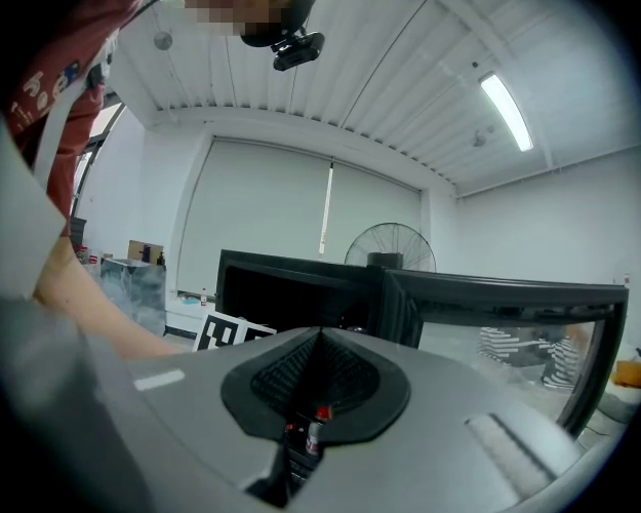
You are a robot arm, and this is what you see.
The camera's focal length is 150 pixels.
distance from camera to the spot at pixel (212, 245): 5.2 feet
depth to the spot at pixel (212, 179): 5.2 feet
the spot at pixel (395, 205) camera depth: 7.2 feet
